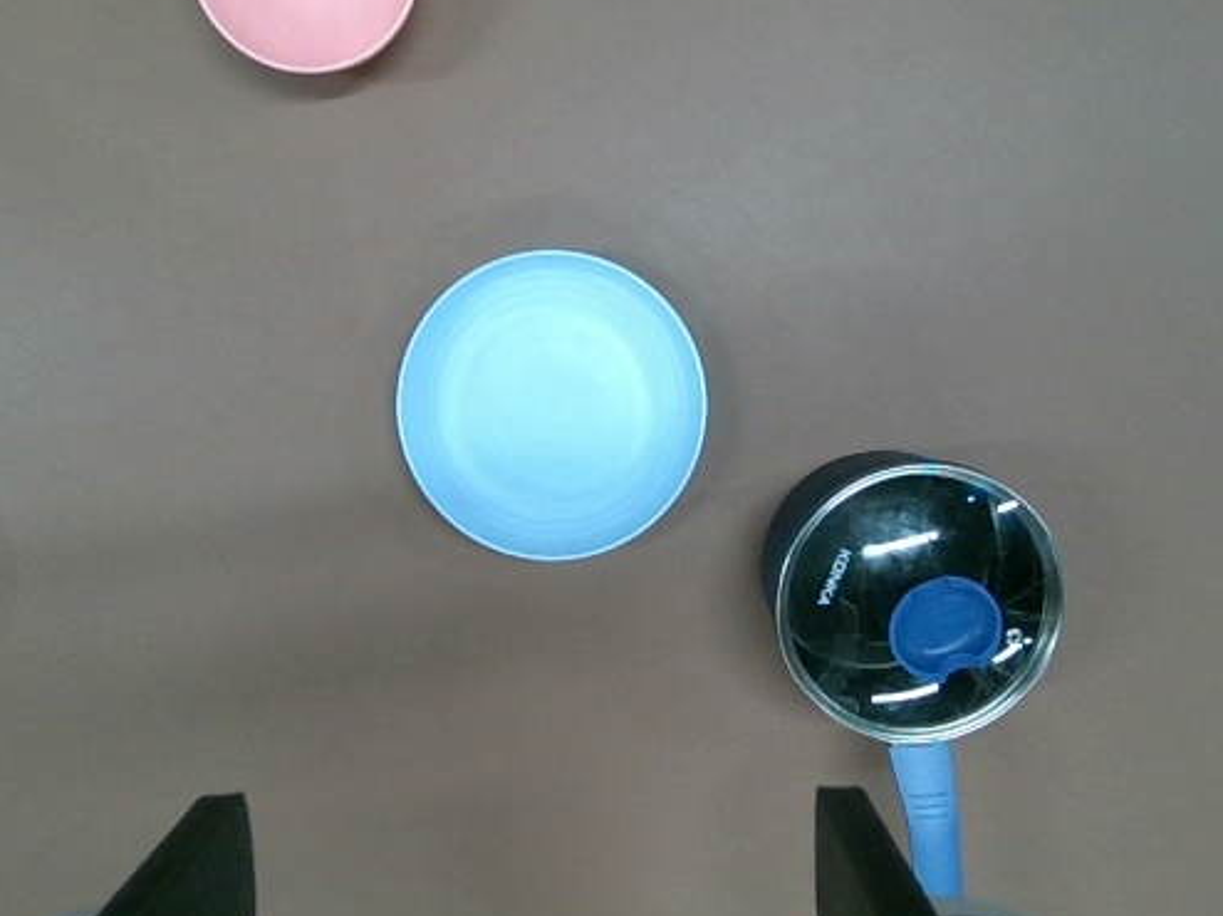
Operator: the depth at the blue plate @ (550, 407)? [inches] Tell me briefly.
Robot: Roughly 25.0 inches.
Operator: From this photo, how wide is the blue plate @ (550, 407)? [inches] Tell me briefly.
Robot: Something like 7.9 inches.
